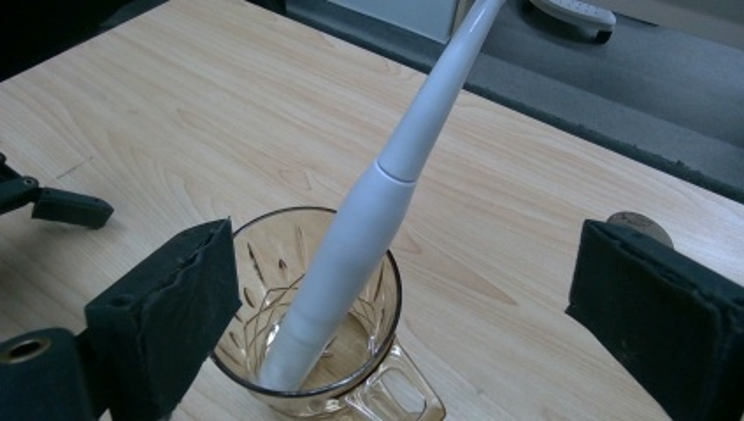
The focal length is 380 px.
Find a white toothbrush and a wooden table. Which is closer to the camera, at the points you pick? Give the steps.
White toothbrush: pixel (395, 176), depth ~ 12.4 cm
Wooden table: pixel (176, 106), depth ~ 34.4 cm
Compare the depths: 12.4 < 34.4
Answer: white toothbrush
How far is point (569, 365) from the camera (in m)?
0.23
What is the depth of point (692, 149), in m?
1.20
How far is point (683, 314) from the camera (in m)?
0.06
